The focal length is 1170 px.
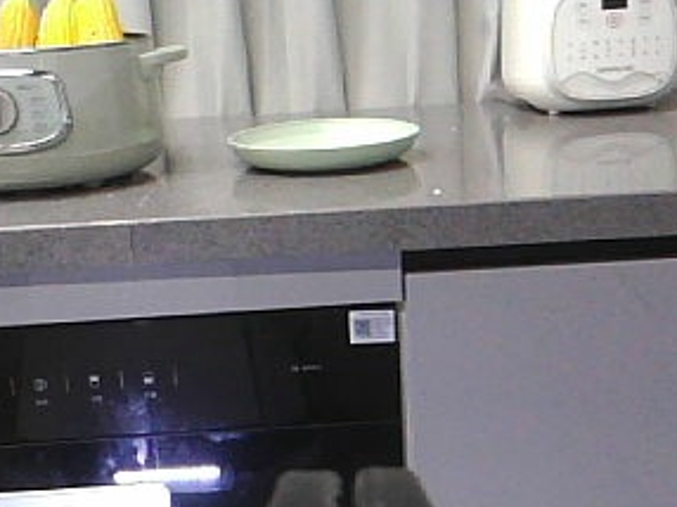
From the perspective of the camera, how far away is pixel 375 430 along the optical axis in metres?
1.044

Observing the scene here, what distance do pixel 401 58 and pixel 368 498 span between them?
1.498m

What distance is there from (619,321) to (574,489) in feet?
0.532

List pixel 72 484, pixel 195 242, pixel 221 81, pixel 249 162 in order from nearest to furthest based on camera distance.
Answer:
pixel 195 242 < pixel 72 484 < pixel 249 162 < pixel 221 81

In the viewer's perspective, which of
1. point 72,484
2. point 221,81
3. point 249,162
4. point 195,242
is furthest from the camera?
point 221,81

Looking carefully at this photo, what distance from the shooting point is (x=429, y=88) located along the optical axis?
5.201 feet

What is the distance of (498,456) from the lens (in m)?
1.048

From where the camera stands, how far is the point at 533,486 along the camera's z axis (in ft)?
3.465

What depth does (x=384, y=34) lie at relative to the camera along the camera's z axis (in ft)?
5.184

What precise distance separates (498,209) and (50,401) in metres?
0.420

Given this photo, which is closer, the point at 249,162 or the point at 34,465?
the point at 34,465

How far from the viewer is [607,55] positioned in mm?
1372

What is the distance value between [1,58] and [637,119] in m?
0.701

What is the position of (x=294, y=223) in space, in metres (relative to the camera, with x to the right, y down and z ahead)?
(-0.036, -0.024, 0.979)

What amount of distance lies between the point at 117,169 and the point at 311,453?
324 mm

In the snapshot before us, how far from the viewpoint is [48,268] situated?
99.2 centimetres

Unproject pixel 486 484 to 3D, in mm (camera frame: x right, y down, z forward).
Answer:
(133, 207, 1055)

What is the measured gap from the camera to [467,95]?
1597 millimetres

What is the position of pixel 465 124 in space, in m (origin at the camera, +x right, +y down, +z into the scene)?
(0.150, -0.152, 1.392)

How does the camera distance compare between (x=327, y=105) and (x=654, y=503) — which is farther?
(x=327, y=105)

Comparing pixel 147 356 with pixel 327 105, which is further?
pixel 327 105

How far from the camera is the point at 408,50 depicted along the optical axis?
1.568 m

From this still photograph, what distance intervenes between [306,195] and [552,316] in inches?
9.43
